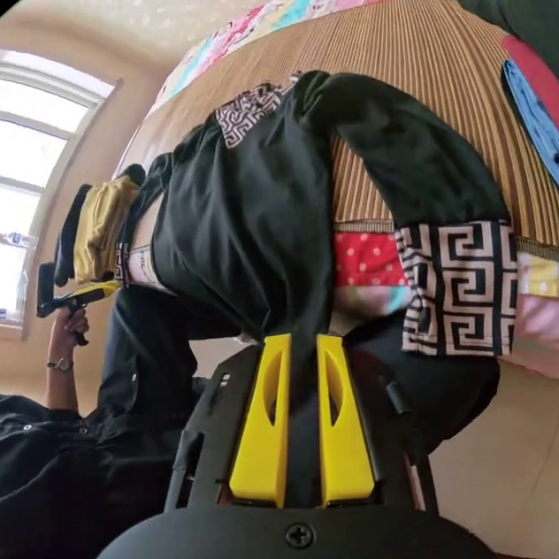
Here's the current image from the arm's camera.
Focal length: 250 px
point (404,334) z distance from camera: 0.213 m
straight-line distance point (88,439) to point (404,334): 0.455 m
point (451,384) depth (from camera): 0.187 m
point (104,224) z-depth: 0.665 m
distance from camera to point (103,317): 1.617 m
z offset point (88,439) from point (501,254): 0.080 m
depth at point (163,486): 0.237 m
